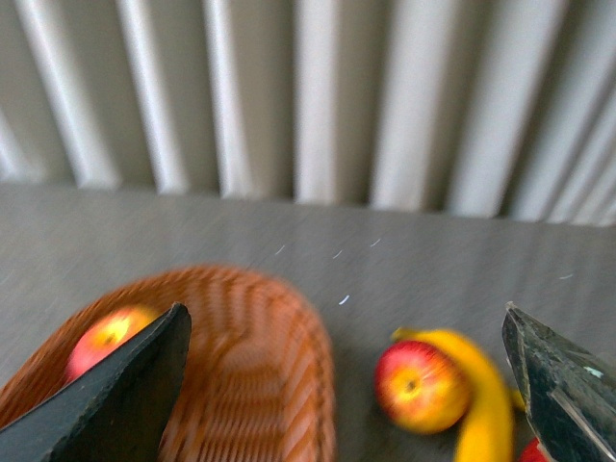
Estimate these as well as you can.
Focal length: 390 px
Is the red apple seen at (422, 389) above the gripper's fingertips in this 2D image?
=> No
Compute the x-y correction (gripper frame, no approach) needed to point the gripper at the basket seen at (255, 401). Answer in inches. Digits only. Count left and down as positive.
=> (2.0, 7.9)
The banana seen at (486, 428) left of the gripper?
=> No
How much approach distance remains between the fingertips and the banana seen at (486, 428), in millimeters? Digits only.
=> 94
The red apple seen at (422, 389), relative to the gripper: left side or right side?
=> right
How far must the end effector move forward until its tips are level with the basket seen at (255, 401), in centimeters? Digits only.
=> 12.3
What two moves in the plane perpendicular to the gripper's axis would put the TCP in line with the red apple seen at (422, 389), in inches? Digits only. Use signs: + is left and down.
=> (-3.1, 6.9)
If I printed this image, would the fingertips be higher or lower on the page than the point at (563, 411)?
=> Higher
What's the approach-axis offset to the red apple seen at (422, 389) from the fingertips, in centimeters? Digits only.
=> 11.6
